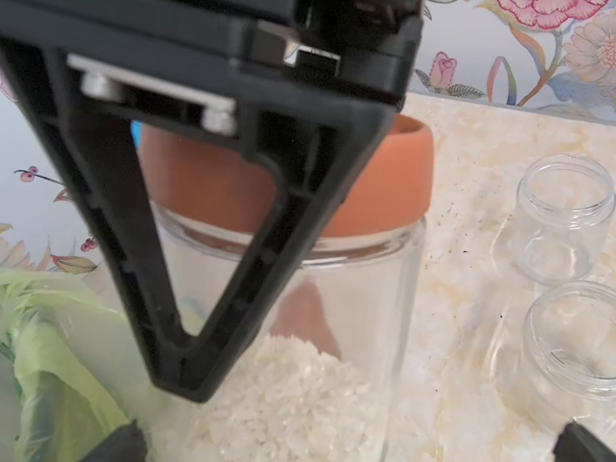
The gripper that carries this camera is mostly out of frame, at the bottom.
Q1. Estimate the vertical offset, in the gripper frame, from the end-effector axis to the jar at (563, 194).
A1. 3.1 inches down.

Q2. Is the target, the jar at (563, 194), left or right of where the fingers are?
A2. Right.

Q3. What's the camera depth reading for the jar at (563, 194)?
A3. About 15.7 inches.

